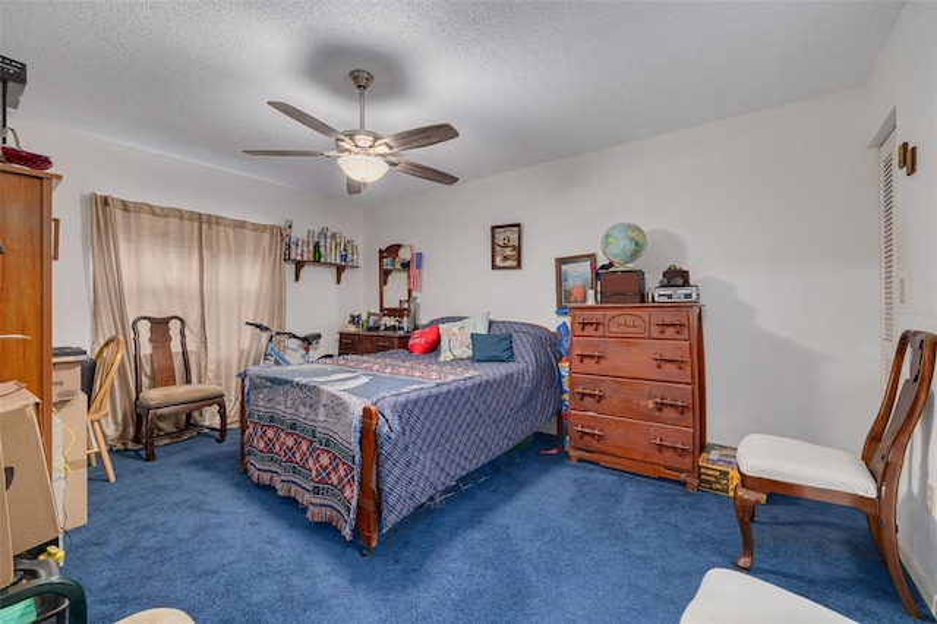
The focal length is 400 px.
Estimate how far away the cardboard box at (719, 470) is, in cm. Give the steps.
Endpoints: (719, 444), (719, 494)
True size ≈ 31.1 cm
Size in pixels = 494 - 444 = 50 px
Distance = focal length × true size / size in pixels = 400 × 31.1 / 50 = 248.8 cm
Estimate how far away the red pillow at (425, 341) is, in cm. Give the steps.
Endpoints: (408, 339), (440, 339)
True size ≈ 30.8 cm
Size in pixels = 440 - 408 = 32 px
Distance = focal length × true size / size in pixels = 400 × 30.8 / 32 = 385.0 cm
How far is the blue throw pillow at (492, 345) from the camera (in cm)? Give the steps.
Endpoints: (471, 347), (513, 347)
True size ≈ 35.5 cm
Size in pixels = 513 - 471 = 42 px
Distance = focal length × true size / size in pixels = 400 × 35.5 / 42 = 338.1 cm
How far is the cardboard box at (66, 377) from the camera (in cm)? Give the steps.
Endpoints: (66, 357), (66, 401)
True size ≈ 25.2 cm
Size in pixels = 401 - 357 = 44 px
Distance = focal length × true size / size in pixels = 400 × 25.2 / 44 = 229.1 cm
